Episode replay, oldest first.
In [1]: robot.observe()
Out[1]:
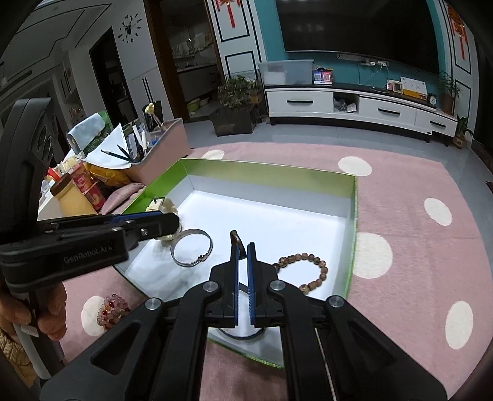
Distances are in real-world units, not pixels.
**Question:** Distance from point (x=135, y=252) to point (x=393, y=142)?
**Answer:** 71.0 inches

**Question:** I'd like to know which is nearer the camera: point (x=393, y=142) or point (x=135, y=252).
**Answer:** point (x=135, y=252)

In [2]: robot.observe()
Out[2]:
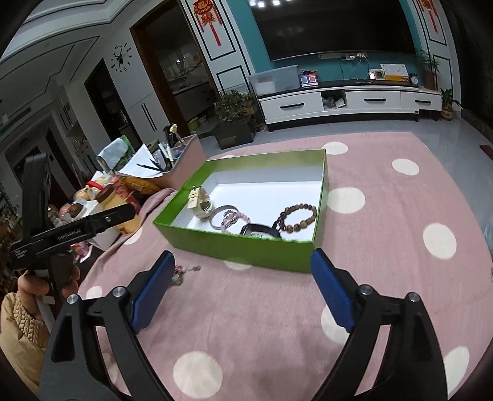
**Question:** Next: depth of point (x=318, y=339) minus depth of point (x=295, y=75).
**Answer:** -49.5 inches

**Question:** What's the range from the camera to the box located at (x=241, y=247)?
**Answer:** 9.4 inches

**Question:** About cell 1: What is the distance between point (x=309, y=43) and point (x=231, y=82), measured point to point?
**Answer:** 34.2 inches

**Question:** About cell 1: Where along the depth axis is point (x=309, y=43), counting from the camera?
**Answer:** 48.4 inches

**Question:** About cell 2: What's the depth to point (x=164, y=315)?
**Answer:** 9.4 inches

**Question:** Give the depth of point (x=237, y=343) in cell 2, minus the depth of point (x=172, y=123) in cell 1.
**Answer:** -10.9 inches

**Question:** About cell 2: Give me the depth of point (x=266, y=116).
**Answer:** 69.0 inches

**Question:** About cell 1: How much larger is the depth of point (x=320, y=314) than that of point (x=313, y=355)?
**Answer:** 1.0 inches

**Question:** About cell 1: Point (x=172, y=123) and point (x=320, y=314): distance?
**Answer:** 20.5 inches

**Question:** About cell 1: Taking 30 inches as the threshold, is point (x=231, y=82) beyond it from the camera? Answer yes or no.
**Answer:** yes

